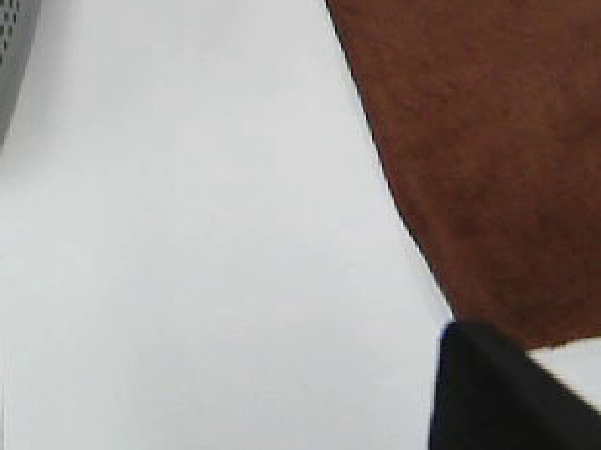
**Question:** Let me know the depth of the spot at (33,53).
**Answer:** 51.1 cm

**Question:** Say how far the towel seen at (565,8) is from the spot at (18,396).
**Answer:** 35.3 cm

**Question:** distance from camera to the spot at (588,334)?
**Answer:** 41.6 cm

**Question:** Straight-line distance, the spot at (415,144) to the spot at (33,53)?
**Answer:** 21.3 cm

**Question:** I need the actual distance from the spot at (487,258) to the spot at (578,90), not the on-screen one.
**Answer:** 12.0 cm

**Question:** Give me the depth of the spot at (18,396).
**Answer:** 39.1 cm

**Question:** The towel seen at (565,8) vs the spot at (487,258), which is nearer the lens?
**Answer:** The spot at (487,258)

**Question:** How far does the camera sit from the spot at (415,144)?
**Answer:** 47.6 cm

